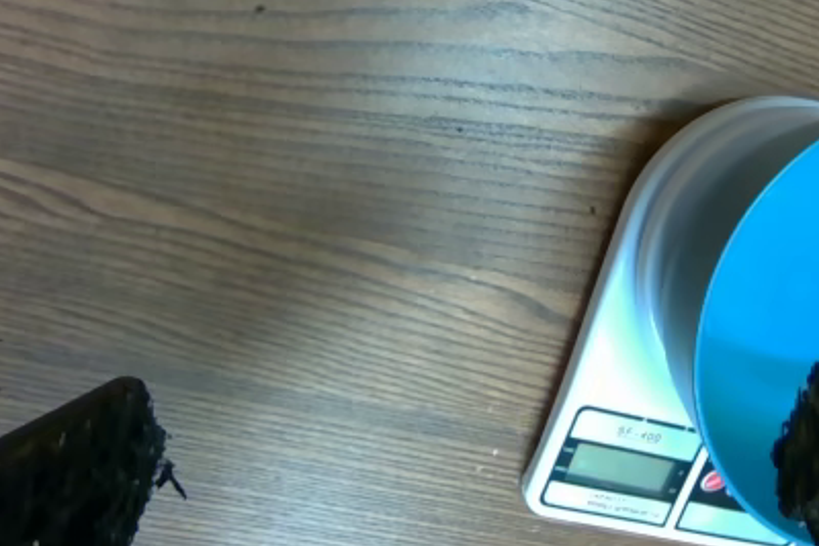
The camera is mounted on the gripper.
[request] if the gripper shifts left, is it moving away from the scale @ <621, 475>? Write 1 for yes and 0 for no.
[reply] 1
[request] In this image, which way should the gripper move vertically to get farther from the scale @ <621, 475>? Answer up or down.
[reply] up
